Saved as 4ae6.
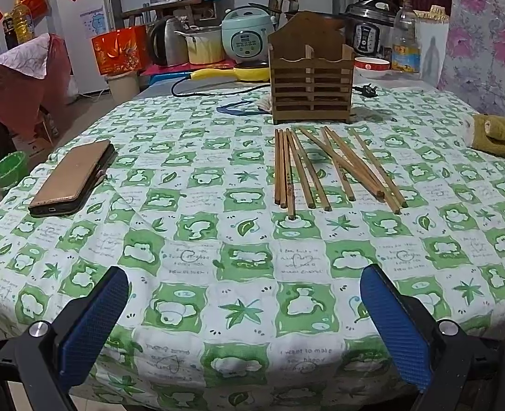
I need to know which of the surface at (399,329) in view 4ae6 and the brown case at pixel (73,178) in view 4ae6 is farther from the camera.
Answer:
The brown case at pixel (73,178) in view 4ae6 is the more distant one.
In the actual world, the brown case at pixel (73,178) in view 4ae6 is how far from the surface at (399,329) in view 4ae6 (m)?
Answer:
Looks like 0.388m.
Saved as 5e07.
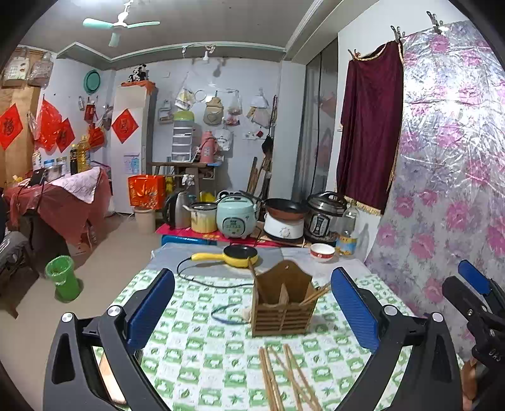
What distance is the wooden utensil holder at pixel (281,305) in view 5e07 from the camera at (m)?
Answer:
That's 0.399m.
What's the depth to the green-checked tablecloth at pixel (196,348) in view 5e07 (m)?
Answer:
About 0.362m from the camera.
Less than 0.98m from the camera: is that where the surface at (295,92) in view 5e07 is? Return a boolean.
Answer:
false
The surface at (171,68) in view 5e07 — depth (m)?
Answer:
It's 1.925m away.
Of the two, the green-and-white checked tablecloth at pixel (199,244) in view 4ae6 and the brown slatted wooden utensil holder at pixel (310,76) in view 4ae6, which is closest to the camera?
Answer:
The nearer one is the green-and-white checked tablecloth.
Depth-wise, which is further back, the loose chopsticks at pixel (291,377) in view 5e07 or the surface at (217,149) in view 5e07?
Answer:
The surface at (217,149) in view 5e07, it's more distant.
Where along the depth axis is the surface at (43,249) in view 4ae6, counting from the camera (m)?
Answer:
The camera is 0.243m from the surface at (43,249) in view 4ae6.
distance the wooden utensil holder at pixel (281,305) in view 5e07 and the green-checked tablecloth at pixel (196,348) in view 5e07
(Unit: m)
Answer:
roughly 0.228m
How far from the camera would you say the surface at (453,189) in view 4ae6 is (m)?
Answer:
Around 0.301m.
